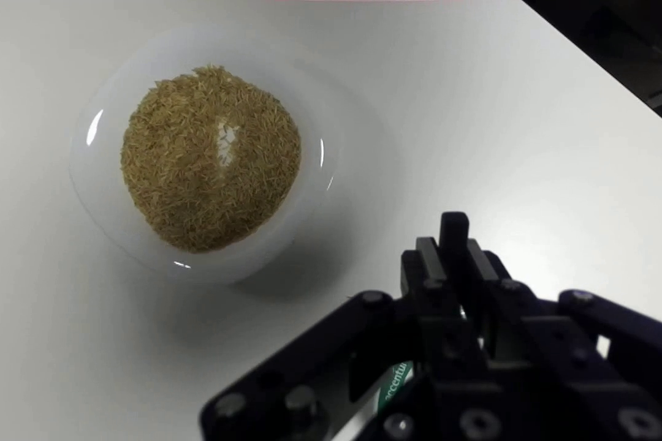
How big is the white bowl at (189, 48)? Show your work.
True size ≈ 21.8 cm
Edge pixels: (130, 255), (276, 51)
Apparent size = √((276 − 130)² + (255 − 51)²) = 251 px
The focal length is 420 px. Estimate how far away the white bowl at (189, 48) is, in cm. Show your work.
Depth = focal length × true size ÷ apparent size = 420 × 21.8 ÷ 251 = 36.5 cm
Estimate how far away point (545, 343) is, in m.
0.094
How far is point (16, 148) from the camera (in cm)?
39.2
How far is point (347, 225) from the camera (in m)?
0.390
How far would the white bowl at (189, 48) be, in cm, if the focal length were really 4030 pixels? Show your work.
Depth = focal length × true size ÷ apparent size = 4030 × 21.8 ÷ 251 = 350.0 cm
